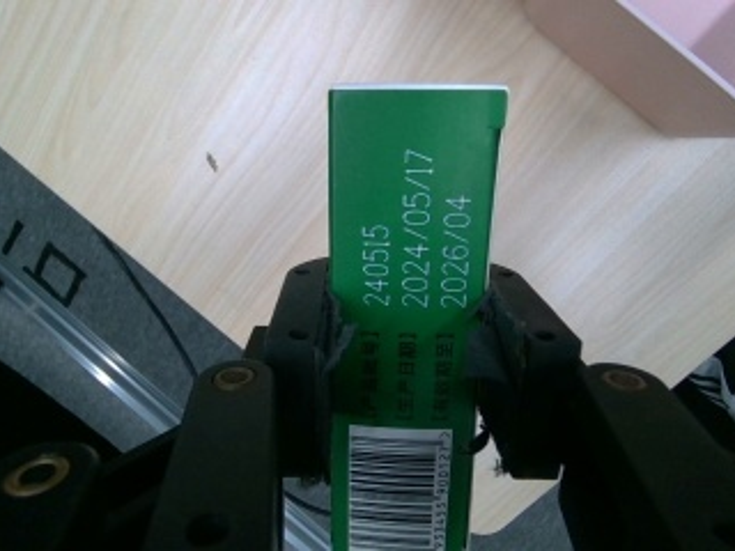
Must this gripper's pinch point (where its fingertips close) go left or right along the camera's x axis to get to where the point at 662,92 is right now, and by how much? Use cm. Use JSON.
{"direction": "right", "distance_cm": 15.3}

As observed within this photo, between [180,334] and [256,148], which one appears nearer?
[256,148]

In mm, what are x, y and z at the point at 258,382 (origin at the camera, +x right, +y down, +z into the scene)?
(-16, 15, 71)

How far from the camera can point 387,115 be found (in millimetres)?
84

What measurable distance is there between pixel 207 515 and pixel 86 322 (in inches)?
52.64

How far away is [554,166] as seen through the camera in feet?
1.16

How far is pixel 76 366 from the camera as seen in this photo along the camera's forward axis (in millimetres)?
1234

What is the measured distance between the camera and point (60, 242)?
3.792 feet

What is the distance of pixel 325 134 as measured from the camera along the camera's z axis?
14.64 inches

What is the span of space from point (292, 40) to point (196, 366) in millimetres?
976

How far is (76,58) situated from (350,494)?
425 mm

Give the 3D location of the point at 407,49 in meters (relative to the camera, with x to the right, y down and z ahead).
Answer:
(0.028, -0.158, 0.348)

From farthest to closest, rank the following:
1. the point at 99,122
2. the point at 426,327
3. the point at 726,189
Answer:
1. the point at 99,122
2. the point at 726,189
3. the point at 426,327

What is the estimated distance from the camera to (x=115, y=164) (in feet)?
1.33

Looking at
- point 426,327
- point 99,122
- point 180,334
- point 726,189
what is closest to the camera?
point 426,327

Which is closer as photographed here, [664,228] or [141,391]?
[664,228]

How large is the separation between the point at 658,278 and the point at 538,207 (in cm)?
10.0

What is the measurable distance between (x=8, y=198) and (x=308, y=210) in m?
1.11

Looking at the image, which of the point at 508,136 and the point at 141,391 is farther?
the point at 141,391

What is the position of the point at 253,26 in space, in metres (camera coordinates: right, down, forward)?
(-0.083, -0.182, 0.360)

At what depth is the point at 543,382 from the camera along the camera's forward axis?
3.01 inches

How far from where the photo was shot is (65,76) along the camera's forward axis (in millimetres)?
393

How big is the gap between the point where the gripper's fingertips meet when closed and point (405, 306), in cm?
2.1

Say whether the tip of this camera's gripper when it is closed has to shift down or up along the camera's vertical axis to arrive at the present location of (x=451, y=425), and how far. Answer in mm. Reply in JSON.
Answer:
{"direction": "down", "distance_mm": 21}

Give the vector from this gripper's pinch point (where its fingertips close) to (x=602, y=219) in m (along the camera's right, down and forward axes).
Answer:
(0.160, -0.047, 0.243)

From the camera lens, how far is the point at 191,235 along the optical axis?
410 millimetres
